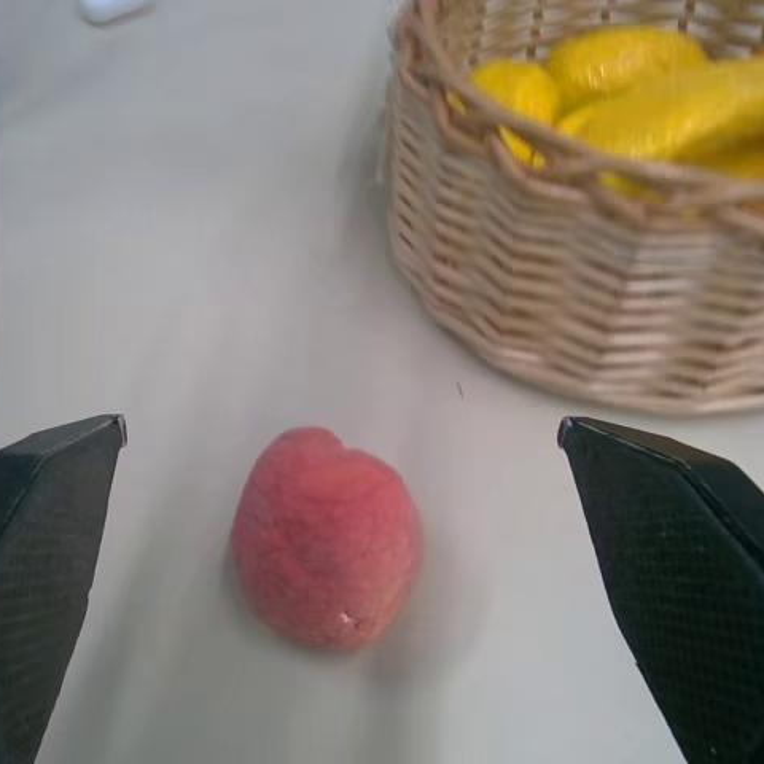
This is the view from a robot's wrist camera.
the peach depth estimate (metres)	0.165
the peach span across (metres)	0.052
